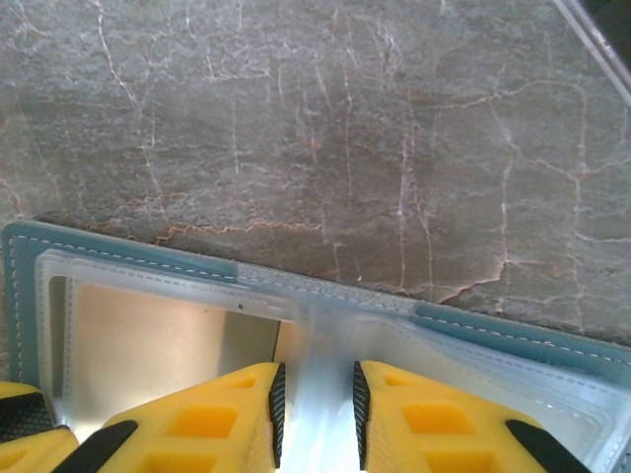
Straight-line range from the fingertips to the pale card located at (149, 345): 2 inches.
